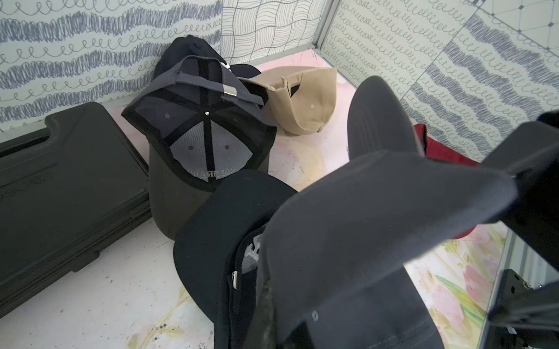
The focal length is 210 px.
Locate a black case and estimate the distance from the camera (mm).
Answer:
(53, 188), 256 mm

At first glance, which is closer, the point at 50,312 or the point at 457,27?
the point at 50,312

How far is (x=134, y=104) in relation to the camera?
28.4cm

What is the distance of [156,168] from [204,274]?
0.476 feet

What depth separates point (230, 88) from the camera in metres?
0.314

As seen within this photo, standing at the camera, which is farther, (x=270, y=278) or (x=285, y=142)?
(x=285, y=142)

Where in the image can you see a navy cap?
[182, 53]

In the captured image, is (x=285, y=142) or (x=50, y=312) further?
(x=285, y=142)

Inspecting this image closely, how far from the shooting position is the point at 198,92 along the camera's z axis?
0.388 meters

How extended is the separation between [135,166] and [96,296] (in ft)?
0.521

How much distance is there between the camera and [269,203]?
317 mm

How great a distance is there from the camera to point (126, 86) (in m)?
0.427

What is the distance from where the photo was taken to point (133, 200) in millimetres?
275

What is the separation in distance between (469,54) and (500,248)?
1.395 ft

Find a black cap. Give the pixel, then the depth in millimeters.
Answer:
(215, 221), 311 millimeters

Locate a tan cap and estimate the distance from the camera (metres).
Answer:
(304, 99), 0.505 metres

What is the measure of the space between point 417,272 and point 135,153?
512mm

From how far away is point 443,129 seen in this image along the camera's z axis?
0.614 meters

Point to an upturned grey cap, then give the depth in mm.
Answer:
(202, 139), 405 mm

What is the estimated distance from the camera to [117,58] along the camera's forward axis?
38.2 cm

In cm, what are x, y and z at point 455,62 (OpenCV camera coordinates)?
(43.6, -26.2, 52.6)

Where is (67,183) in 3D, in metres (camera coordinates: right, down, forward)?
(-0.262, 0.010, 0.263)
